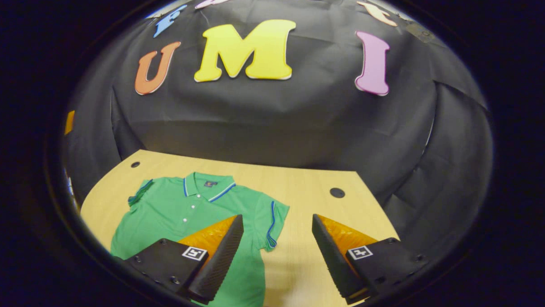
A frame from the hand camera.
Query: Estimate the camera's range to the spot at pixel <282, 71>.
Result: Approximately 381 mm
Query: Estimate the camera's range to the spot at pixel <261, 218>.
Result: Approximately 317 mm
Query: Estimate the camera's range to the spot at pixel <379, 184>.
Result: Approximately 541 mm
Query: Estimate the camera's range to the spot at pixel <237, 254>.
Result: Approximately 213 mm
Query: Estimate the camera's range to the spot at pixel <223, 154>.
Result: Approximately 556 mm
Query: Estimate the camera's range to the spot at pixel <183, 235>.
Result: Approximately 227 mm
